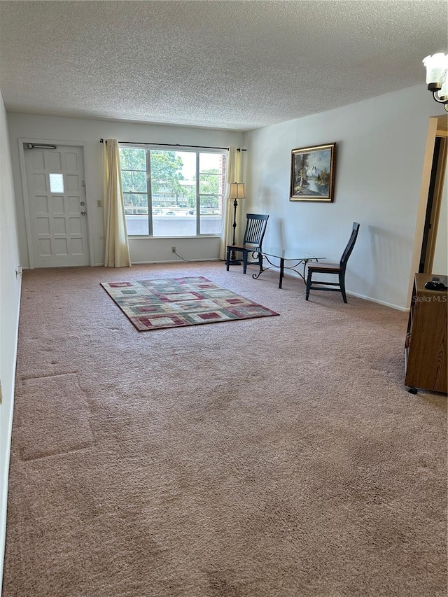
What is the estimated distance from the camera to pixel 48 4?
2598mm

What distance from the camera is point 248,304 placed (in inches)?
189

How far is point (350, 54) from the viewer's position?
3.38m

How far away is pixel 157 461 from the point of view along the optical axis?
2.00 meters

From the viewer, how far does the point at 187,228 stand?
7.88 m

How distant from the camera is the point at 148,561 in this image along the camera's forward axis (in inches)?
57.2

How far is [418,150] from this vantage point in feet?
14.3

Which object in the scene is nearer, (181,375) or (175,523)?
(175,523)

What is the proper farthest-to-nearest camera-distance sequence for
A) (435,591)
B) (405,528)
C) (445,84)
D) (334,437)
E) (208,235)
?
(208,235)
(445,84)
(334,437)
(405,528)
(435,591)

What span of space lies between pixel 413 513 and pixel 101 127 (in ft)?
22.7

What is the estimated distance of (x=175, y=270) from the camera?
691cm

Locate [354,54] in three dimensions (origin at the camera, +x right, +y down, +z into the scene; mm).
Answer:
(1078, -2018, 3359)

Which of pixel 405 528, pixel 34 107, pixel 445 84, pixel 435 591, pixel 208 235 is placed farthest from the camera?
pixel 208 235

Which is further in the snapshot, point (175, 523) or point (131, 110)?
point (131, 110)

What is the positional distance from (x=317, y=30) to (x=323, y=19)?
0.64ft

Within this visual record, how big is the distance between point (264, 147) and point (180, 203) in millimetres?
1840

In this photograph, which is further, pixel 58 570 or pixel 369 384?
pixel 369 384

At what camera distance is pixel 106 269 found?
691 centimetres

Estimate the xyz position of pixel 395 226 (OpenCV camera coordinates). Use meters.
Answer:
(2.00, -0.84, 4.73)

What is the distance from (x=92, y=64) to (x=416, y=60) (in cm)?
289

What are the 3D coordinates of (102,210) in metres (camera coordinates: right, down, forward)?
(-2.12, -1.54, 7.09)

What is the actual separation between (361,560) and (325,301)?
3.83 metres

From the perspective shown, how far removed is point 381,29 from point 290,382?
8.40ft
